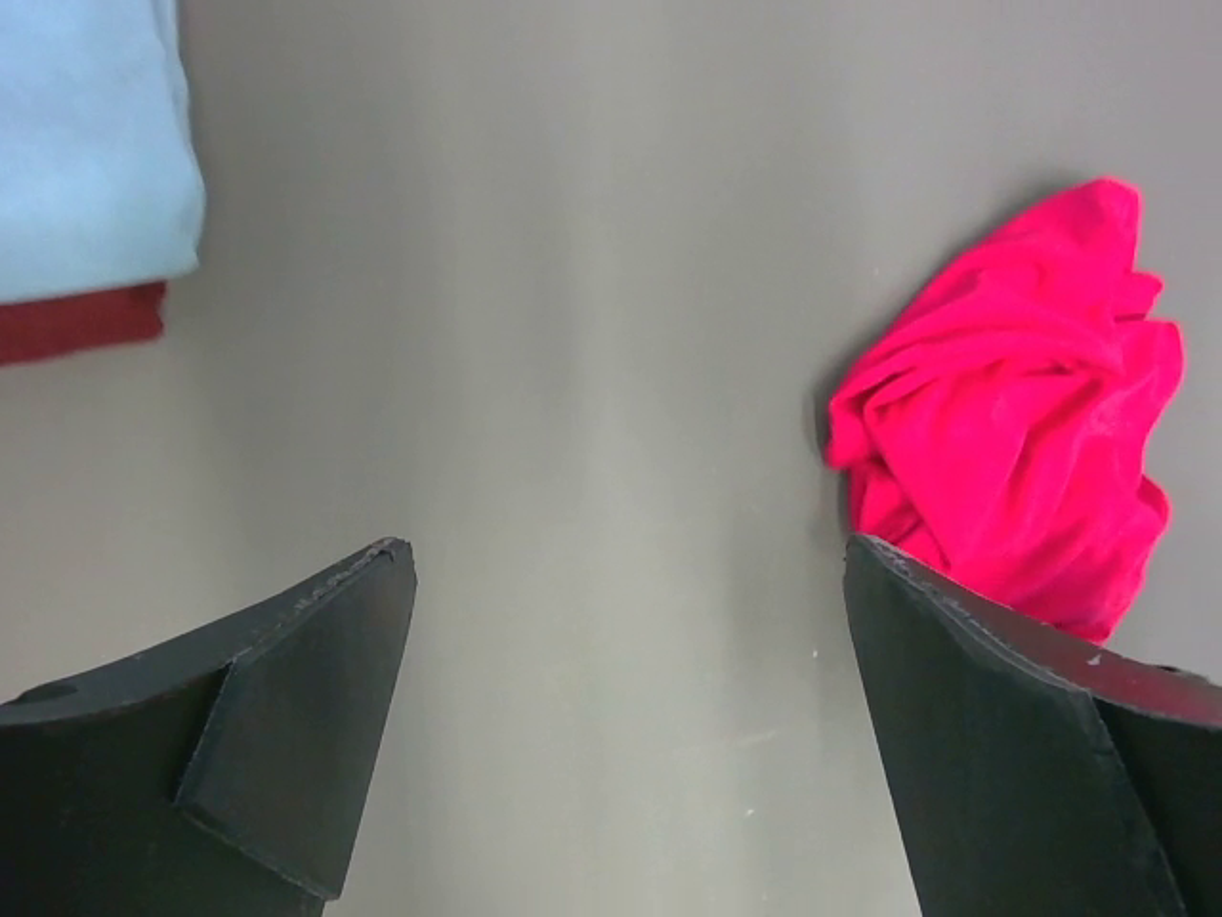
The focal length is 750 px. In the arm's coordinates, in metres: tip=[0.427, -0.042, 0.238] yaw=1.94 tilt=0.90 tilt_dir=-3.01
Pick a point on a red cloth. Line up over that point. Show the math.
Red cloth: pixel (995, 421)
Spot straight below the gripper: (503, 498)
Error right in the image ≈ 0.243 m
Error up in the image ≈ 0.036 m
Image right, in the arm's axes = (cos(yaw), sin(yaw)) = (cos(1.94), sin(1.94)) = (-0.361, 0.933)
Image up, in the arm's axes = (-sin(yaw), cos(yaw)) = (-0.933, -0.361)
Move = error right × image right + error up × image up = 0.243 × (-0.361, 0.933) + 0.036 × (-0.933, -0.361) = (-0.121, 0.214) m
Target = tip + move = (0.427, -0.042) + (-0.121, 0.214) = (0.306, 0.172) m
Distance to move = √((-0.121)² + 0.214²) = 0.246 m
Lined up before the move (within 0.02 m)? 0.246 ≥ 0.02, so no
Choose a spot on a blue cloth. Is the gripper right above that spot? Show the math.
Blue cloth: pixel (100, 172)
Spot straight below the gripper: (503, 498)
Error right in the image ≈ -0.138 m
Error up in the image ≈ 0.111 m
Image right, in the arm's axes = (cos(yaw), sin(yaw)) = (cos(1.94), sin(1.94)) = (-0.361, 0.933)
Image up, in the arm's axes = (-sin(yaw), cos(yaw)) = (-0.933, -0.361)
Move = error right × image right + error up × image up = -0.138 × (-0.361, 0.933) + 0.111 × (-0.933, -0.361) = (-0.054, -0.169) m
Target = tip + move = (0.427, -0.042) + (-0.054, -0.169) = (0.373, -0.211) m
Distance to move = √((-0.054)² + (-0.169)²) = 0.177 m
Lined up (within 0.02 m)? 0.177 ≥ 0.02, so no
